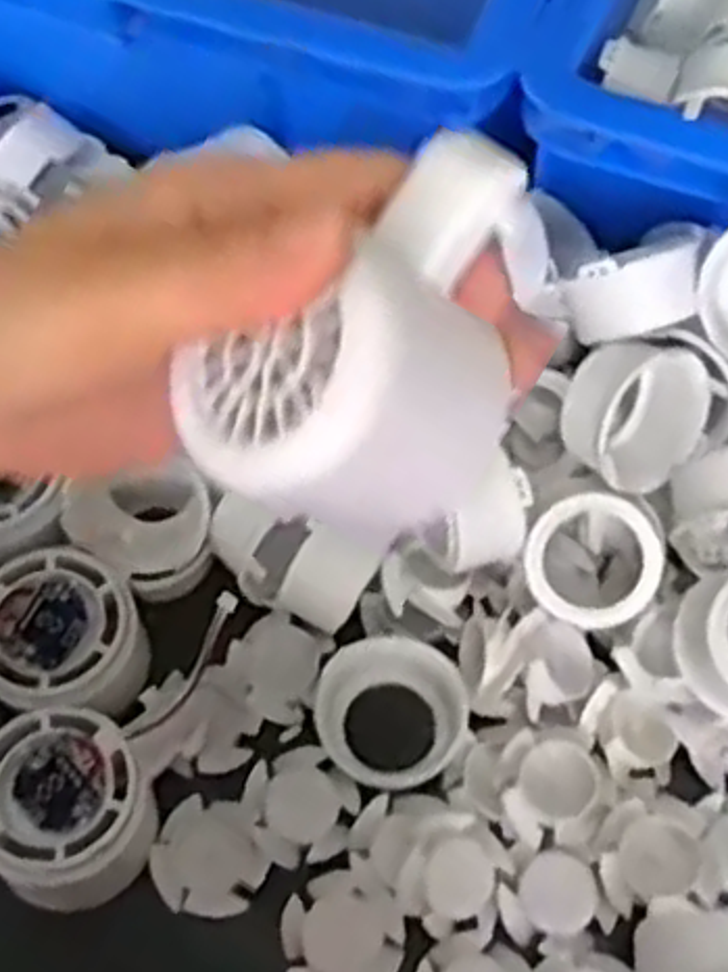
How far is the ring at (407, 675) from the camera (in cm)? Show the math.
Edge pixels: (312, 709), (469, 709)
Real span ≈ 5.7 cm
Apparent span = 469 - 312 = 157 px
Focal length ≈ 1220 px
Distance = focal length × real span / apparent span = 1220 × 5.7 / 157 = 44.3 cm
